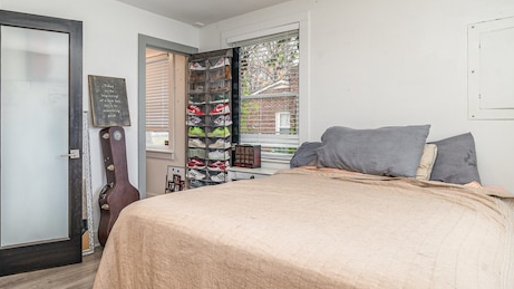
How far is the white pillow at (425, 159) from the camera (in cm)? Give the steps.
Endpoints: (433, 143), (421, 180)
Actual span ≈ 28.2 cm
Apparent span = √((433 - 421)² + (180 - 143)²) = 39 px
Focal length ≈ 330 px
Distance from the camera = focal length × actual span / apparent span = 330 × 28.2 / 39 = 238.6 cm
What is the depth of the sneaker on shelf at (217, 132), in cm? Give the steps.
Endpoints: (208, 133), (230, 133)
Actual span ≈ 27.8 cm
Apparent span = 230 - 208 = 22 px
Distance from the camera = focal length × actual span / apparent span = 330 × 27.8 / 22 = 417.0 cm
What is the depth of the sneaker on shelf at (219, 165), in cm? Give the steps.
Endpoints: (208, 165), (229, 166)
Actual span ≈ 25.7 cm
Apparent span = √((229 - 208)² + (166 - 165)²) = 21 px
Distance from the camera = focal length × actual span / apparent span = 330 × 25.7 / 21 = 403.9 cm
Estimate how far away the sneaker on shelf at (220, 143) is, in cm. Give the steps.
Endpoints: (208, 144), (230, 144)
Actual span ≈ 27.5 cm
Apparent span = 230 - 208 = 22 px
Distance from the camera = focal length × actual span / apparent span = 330 × 27.5 / 22 = 412.5 cm
